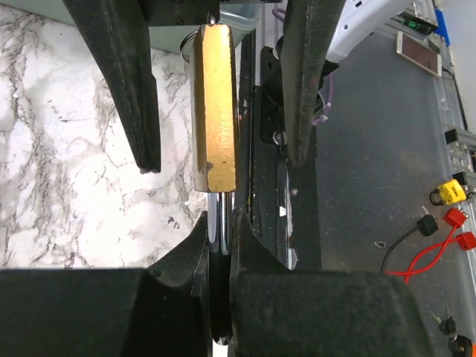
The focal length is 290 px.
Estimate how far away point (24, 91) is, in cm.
38.2
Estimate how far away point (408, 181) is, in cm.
61.6
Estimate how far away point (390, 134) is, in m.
0.636
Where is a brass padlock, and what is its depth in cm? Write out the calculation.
Pixel: (212, 59)
Endpoints: (211, 25), (217, 192)
Size in pixels = sqrt((217 - 211)^2 + (192 - 25)^2) = 167 px
True size ≈ 5.2 cm
Depth = focal length * true size / size in pixels = 290 * 5.2 / 167 = 9.0 cm
